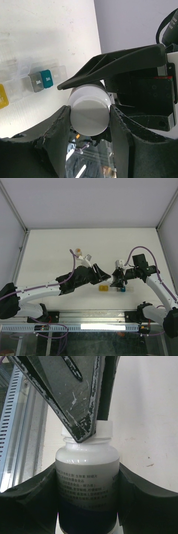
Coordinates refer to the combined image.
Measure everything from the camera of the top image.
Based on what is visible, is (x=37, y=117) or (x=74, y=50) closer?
(x=37, y=117)

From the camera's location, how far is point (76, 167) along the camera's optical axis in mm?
472

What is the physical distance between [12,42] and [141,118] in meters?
0.270

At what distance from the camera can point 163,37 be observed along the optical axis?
215 millimetres

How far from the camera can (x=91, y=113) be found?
0.451 feet

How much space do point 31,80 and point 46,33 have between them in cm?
13.5

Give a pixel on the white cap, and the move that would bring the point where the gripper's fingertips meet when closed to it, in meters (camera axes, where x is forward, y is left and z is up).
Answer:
[90,113], offset (-0.011, 0.000, -0.003)

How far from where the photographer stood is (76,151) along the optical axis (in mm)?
475

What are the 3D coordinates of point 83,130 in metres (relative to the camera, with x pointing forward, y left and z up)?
(0.143, 0.006, -0.041)

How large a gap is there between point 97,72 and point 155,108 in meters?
0.085

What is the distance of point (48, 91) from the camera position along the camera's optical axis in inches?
14.41

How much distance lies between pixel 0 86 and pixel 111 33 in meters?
0.501

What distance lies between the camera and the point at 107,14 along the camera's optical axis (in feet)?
1.948

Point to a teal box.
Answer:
(46, 78)

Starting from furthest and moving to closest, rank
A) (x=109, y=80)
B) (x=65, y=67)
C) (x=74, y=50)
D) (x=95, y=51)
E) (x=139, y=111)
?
(x=95, y=51) → (x=74, y=50) → (x=65, y=67) → (x=109, y=80) → (x=139, y=111)

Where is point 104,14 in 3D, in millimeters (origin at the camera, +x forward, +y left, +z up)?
(598, -62, 308)

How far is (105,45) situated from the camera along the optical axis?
0.642m

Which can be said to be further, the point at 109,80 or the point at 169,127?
the point at 109,80

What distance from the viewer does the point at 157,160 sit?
1.90 inches
